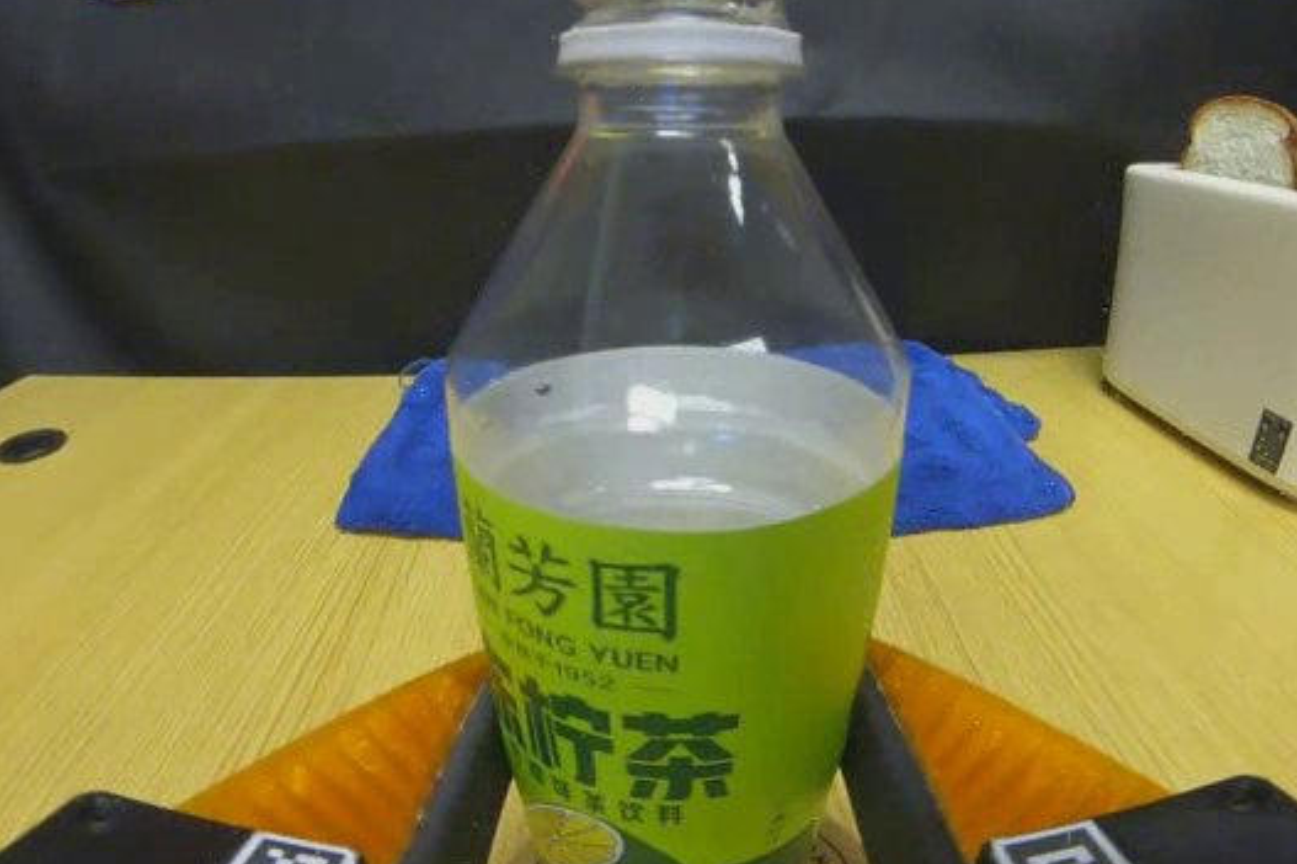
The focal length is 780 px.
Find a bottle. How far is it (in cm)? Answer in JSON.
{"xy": [673, 360], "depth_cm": 8.1}
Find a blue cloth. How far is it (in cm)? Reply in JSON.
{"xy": [978, 483], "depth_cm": 31.0}
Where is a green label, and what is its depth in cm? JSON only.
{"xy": [673, 636], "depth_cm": 7.9}
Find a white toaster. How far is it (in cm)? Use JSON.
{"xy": [1295, 299], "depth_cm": 25.7}
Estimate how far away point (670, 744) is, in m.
0.084
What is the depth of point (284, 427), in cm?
40.3
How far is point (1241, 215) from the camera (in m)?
0.289
